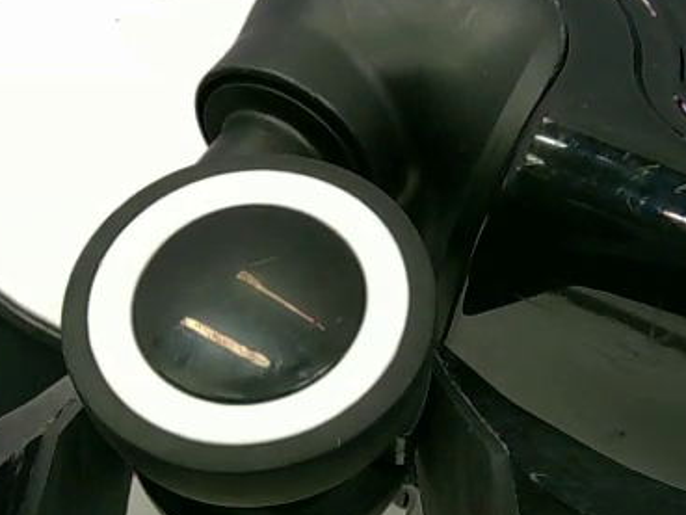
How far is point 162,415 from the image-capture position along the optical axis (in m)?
0.095

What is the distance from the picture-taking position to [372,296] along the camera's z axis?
4.15 inches

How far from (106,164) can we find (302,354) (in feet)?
1.255

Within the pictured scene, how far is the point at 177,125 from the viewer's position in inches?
18.17

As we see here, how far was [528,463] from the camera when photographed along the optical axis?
0.085 m

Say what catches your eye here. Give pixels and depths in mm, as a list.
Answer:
- wheel (244, 303): 104 mm

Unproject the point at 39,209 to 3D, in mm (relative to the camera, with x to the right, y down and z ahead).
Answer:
(-185, -29, 433)

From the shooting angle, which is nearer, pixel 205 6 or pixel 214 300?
pixel 214 300

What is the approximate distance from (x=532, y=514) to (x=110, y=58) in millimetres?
488

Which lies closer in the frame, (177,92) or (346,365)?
(346,365)

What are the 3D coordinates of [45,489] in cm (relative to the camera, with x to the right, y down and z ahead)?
(-3.6, 2.8, 8.6)

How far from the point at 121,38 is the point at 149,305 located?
0.450 m

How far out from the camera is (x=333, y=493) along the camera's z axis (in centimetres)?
11.2

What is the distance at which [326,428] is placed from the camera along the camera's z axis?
94 millimetres

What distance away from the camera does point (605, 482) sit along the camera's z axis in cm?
7.9

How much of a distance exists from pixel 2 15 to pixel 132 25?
0.357 ft

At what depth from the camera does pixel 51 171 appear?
17.66 inches

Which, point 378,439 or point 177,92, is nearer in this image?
point 378,439
